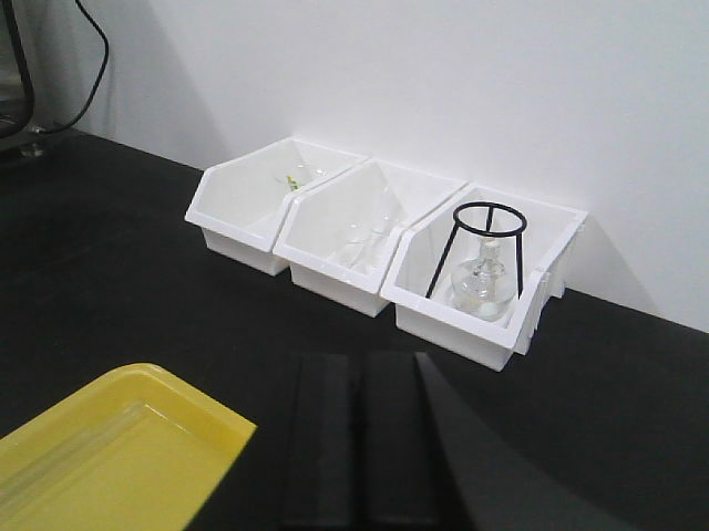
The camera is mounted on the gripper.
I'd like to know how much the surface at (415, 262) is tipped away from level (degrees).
82 deg.
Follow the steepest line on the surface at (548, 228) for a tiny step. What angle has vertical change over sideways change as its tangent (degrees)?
67 deg.
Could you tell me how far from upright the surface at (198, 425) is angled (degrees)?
16 deg.
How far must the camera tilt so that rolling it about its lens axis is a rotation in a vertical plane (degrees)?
32 deg.
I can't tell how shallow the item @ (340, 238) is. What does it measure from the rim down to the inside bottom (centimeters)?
10.1 centimeters.
